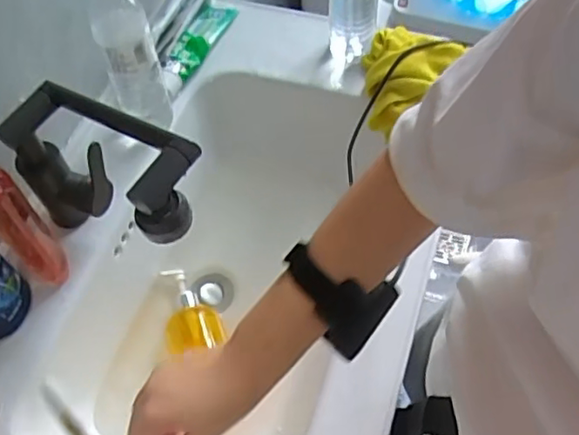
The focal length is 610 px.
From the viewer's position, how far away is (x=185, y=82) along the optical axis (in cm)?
79.3

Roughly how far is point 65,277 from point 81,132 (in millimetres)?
191

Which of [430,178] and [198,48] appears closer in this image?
[430,178]

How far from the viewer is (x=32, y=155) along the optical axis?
60.5cm

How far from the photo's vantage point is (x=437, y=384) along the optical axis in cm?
49.3

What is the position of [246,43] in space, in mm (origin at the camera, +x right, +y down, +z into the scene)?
(-59, -240, 832)

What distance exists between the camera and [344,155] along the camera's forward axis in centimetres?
80.2

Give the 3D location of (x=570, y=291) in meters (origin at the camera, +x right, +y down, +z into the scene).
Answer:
(0.135, 0.035, 0.294)

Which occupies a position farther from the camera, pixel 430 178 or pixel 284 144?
pixel 284 144

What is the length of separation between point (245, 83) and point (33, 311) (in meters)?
0.384

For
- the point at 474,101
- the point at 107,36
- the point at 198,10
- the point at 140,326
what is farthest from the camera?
the point at 198,10

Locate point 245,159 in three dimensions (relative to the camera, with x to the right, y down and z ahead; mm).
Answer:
(-58, -77, 802)

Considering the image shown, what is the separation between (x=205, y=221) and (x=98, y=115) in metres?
0.257

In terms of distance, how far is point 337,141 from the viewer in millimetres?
798

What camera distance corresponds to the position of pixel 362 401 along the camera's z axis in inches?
23.45

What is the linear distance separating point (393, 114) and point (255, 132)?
7.11 inches

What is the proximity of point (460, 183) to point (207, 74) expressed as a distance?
0.518 m

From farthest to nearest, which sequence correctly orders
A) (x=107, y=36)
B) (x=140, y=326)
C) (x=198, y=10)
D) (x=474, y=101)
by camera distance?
1. (x=198, y=10)
2. (x=140, y=326)
3. (x=107, y=36)
4. (x=474, y=101)

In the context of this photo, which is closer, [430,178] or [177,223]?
[430,178]

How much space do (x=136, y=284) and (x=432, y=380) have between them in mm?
395

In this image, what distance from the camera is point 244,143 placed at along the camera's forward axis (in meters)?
0.800

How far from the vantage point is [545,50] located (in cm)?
28.5

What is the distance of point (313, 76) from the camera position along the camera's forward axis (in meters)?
0.810
